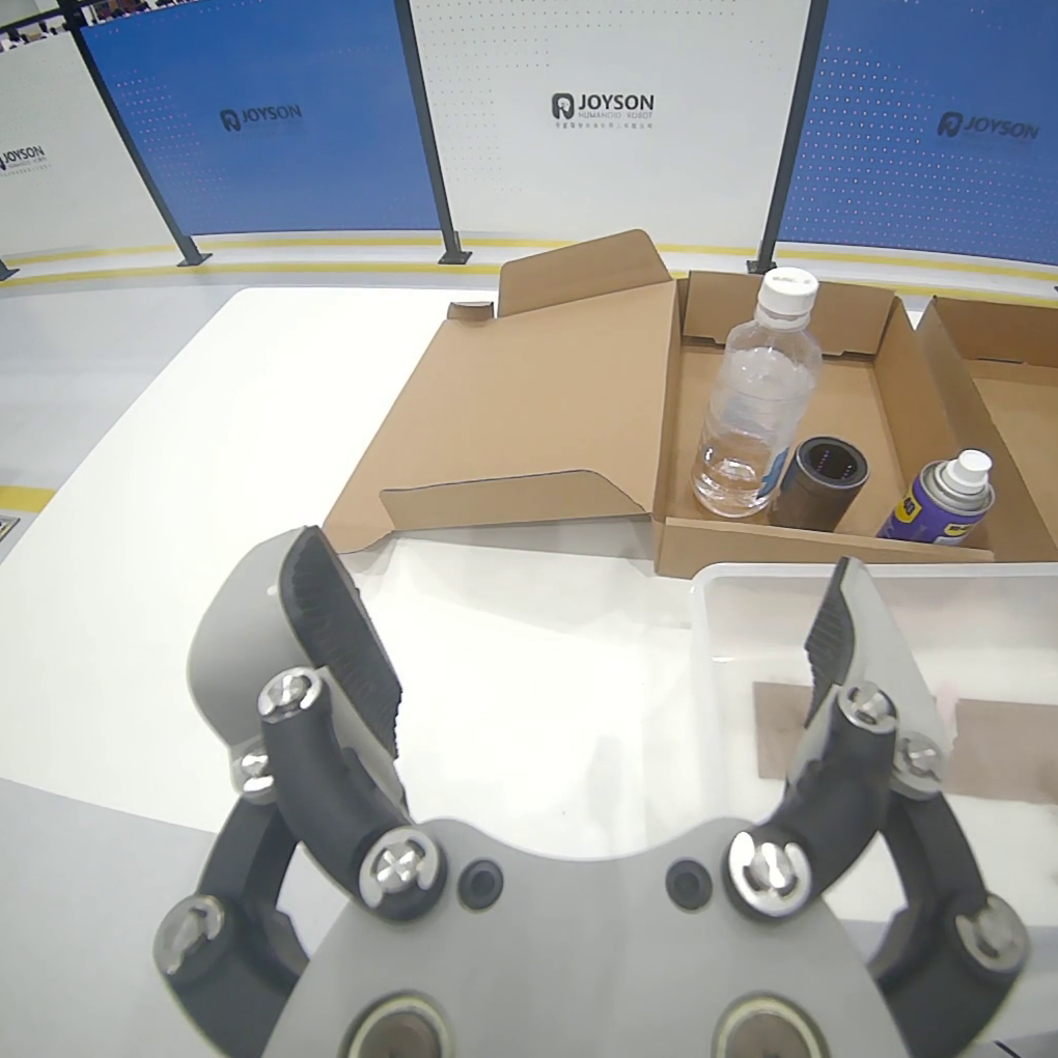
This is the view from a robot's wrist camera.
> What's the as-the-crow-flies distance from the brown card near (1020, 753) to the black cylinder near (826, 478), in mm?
It's about 208 mm.
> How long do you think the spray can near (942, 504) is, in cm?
6.3 cm.
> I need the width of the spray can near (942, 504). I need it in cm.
Maybe 4.4 cm.
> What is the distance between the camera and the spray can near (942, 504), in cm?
The depth is 28.8 cm.
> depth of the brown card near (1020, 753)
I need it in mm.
Estimated at 290 mm.
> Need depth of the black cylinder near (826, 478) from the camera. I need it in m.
About 0.331 m.
